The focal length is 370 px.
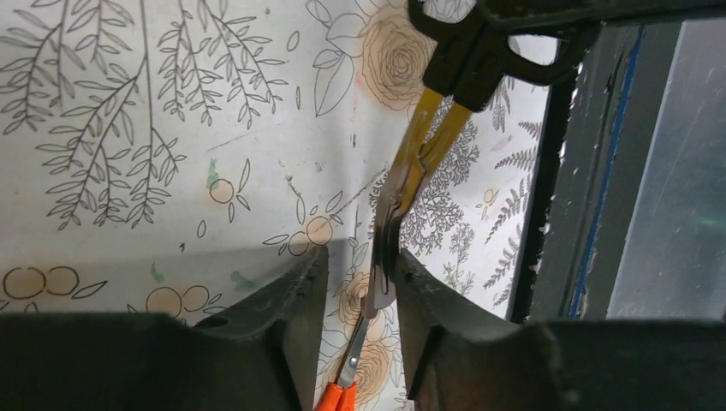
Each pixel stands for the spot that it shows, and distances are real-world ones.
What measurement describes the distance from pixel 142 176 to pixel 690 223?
0.497m

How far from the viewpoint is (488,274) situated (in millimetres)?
220

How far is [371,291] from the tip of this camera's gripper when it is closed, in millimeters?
25

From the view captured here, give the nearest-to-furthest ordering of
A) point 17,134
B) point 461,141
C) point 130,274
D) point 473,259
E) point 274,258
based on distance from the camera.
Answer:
point 17,134
point 130,274
point 274,258
point 461,141
point 473,259

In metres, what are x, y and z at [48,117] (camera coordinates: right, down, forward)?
(-0.085, -0.025, 0.097)

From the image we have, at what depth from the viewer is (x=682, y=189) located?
352 millimetres

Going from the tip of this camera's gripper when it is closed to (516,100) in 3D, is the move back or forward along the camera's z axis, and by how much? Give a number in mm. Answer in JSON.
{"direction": "forward", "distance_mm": 48}

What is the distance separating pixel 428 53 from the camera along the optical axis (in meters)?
0.159

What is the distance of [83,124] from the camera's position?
10.2 centimetres

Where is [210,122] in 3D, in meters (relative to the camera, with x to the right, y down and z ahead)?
(-0.050, -0.028, 0.119)

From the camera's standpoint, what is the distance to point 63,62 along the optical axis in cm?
9.6

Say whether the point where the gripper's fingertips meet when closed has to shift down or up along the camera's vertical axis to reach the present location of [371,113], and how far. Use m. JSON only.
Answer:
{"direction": "up", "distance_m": 0.058}

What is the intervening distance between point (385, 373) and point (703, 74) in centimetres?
36.7

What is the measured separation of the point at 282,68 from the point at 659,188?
0.349 meters

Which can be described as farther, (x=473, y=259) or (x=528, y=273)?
(x=528, y=273)

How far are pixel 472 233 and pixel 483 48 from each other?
0.111 m

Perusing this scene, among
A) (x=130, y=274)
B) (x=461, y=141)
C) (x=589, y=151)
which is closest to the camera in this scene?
(x=130, y=274)

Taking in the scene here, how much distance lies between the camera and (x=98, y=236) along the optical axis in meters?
0.109

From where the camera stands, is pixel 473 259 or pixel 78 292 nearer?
pixel 78 292

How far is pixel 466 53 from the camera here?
0.382ft

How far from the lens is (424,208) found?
17.9cm

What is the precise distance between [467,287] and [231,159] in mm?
149

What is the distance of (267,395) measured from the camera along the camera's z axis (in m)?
0.066

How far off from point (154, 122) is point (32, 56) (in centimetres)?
3.0

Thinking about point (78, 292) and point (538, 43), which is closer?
point (78, 292)

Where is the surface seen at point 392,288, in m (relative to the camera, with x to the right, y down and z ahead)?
(0.012, 0.035, 0.163)

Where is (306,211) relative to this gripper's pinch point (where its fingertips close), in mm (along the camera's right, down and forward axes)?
(-21, -18, -4)
